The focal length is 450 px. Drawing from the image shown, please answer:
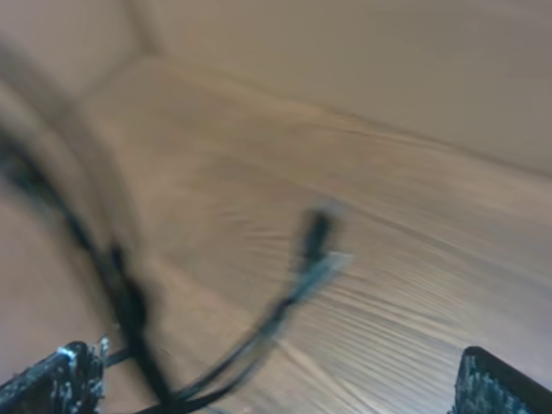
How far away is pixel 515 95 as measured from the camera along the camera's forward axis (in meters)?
0.545

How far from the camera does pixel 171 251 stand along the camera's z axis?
2.140 ft

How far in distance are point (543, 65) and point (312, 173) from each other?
33.0 centimetres

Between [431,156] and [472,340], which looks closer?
[472,340]

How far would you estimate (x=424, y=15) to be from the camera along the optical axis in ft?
1.794

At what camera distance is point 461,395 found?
0.092 meters

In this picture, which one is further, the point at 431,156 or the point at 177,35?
the point at 177,35

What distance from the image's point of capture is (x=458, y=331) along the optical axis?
491 mm

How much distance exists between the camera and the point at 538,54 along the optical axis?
0.493m

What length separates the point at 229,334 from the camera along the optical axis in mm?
552

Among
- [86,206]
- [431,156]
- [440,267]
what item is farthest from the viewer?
[86,206]

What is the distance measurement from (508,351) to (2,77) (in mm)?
955

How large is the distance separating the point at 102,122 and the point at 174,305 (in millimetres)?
478

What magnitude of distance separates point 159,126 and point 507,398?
84.2 centimetres

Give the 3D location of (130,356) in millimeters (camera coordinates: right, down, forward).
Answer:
(-181, 187, 562)

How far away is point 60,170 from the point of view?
2.732 feet

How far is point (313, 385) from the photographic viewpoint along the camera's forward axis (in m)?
0.490

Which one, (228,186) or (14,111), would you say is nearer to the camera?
(228,186)

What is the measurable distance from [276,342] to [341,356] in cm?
7.8

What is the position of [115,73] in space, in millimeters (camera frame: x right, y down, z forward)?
(-364, -302, 1016)

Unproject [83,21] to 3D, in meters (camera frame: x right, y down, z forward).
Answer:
(-0.403, -0.389, 0.937)

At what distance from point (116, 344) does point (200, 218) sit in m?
0.210

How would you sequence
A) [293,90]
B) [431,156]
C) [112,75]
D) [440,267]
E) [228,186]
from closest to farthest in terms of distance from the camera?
[440,267], [431,156], [228,186], [293,90], [112,75]
